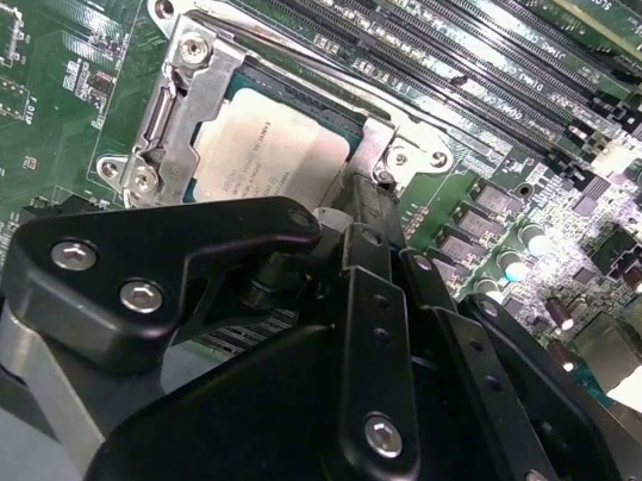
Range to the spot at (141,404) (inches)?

2.7 in.

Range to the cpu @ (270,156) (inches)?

5.8 in.

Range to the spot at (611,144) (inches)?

5.2 in.

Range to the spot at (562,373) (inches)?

4.2 in.

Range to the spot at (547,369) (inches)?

4.1 in.

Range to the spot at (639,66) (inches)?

4.8 in.

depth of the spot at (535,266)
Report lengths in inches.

6.8 in.

